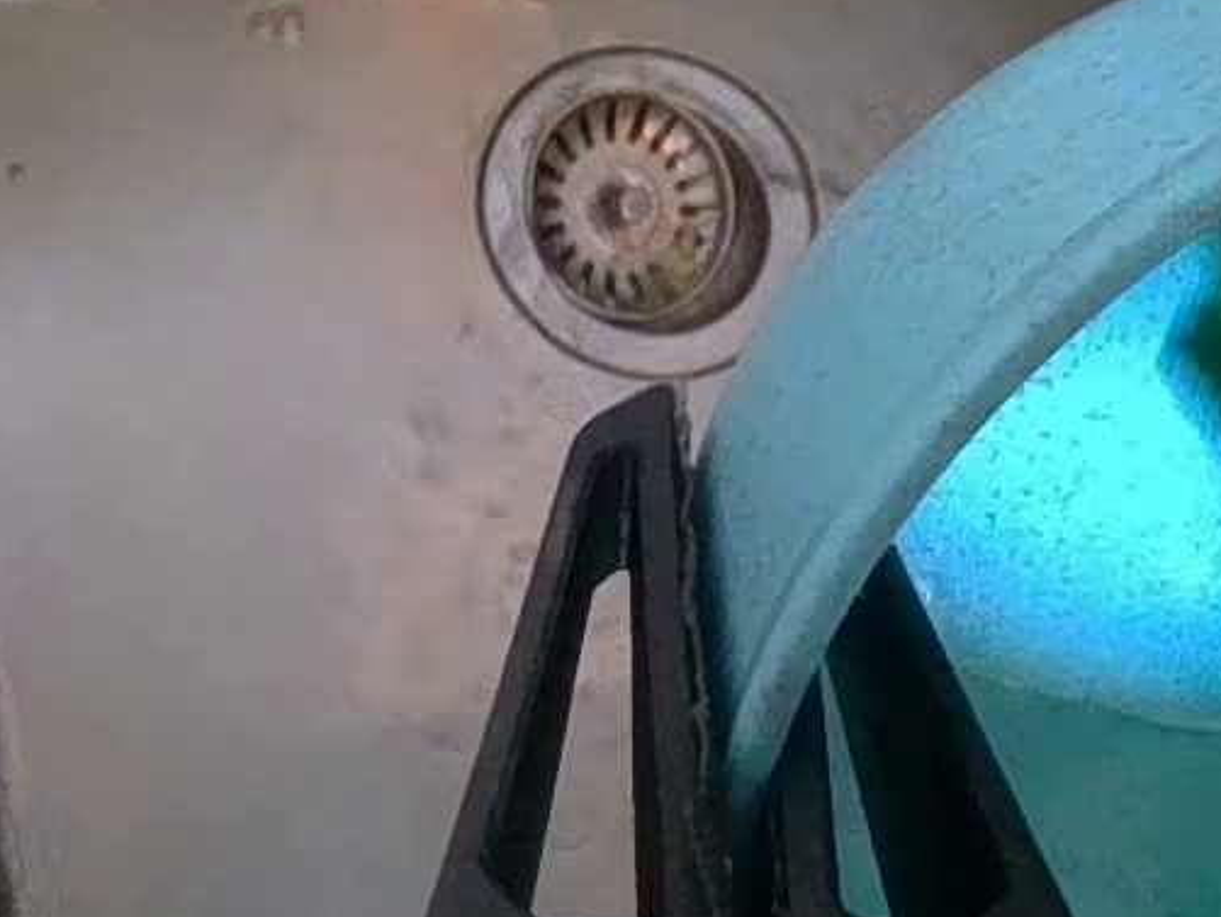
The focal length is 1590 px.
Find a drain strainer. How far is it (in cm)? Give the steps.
Location: (650, 215)
Opposite edges: (554, 338), (722, 73)
Size in the image = sqrt((722 - 554)^2 + (338 - 73)^2) = 314 px
Physical size: about 10.0 cm
Distance from the camera = focal length * physical size / size in the image = 1590 * 10.0 / 314 = 50.6 cm
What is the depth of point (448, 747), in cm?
46.4
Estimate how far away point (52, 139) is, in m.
0.451
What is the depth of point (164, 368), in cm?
46.4
